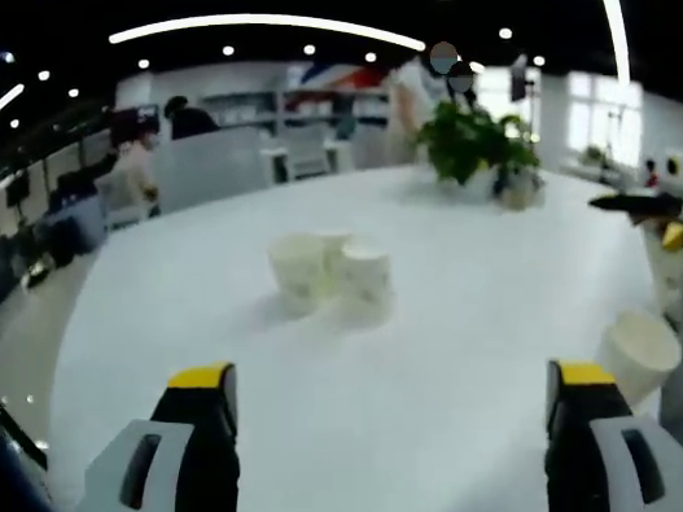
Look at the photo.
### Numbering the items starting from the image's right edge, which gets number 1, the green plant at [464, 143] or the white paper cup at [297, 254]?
the green plant

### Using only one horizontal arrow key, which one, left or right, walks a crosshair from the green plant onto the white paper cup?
left

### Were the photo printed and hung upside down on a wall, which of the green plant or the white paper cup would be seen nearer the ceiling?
the white paper cup

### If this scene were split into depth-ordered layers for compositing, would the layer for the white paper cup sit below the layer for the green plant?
no

